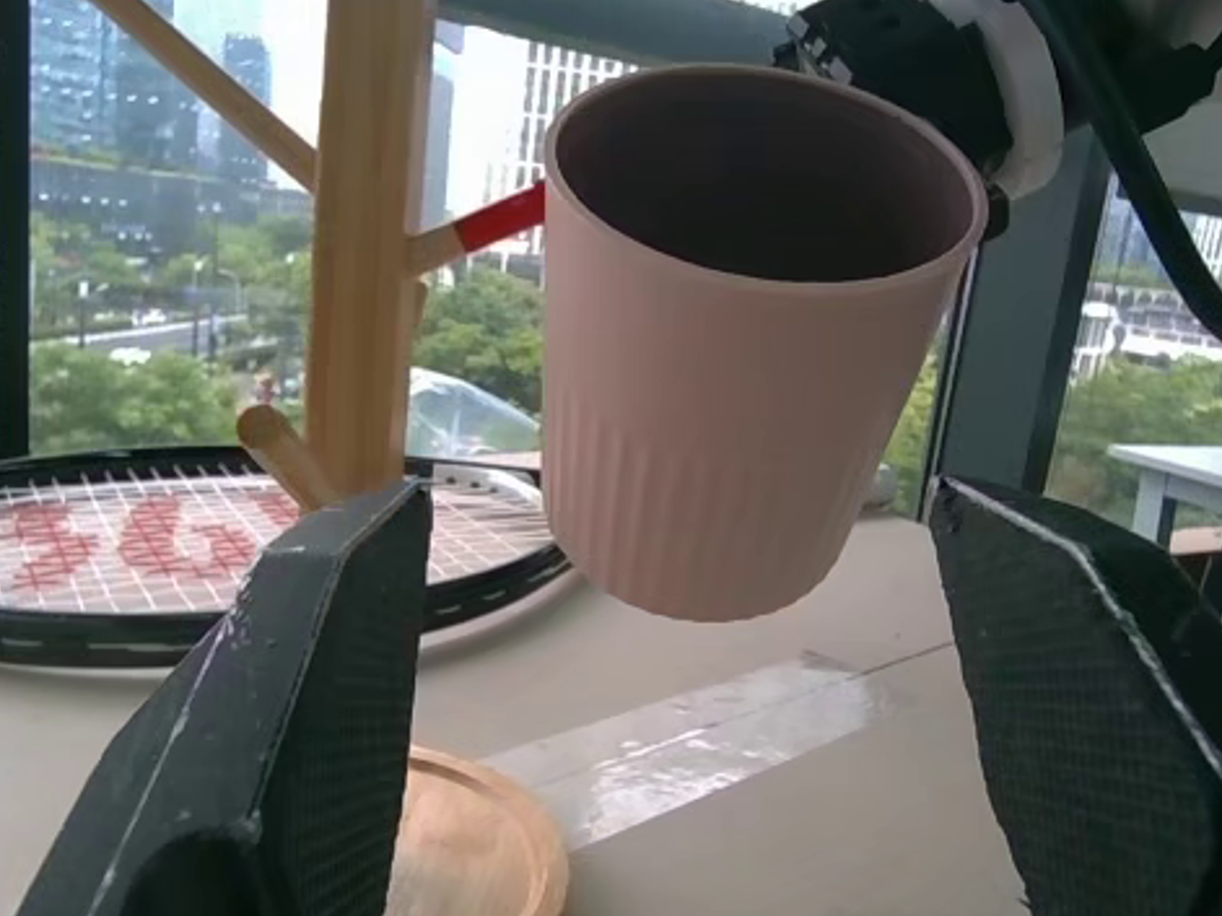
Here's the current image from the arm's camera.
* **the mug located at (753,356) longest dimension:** 109 mm
